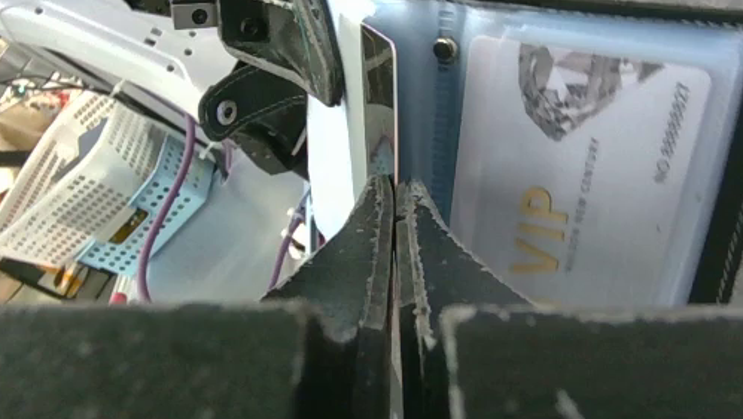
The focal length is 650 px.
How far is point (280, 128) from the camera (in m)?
0.503
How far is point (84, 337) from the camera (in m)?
0.033
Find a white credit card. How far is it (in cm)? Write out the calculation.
Position in the image: (579, 128)
Edge pixels: (457, 163), (693, 188)
Span in the image = √((693 − 457)² + (188 − 163)²) = 237 px
Actual span ≈ 5.7 cm
Distance = focal length × actual span / span in the image = 650 × 5.7 / 237 = 15.6 cm
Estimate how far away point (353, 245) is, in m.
0.101
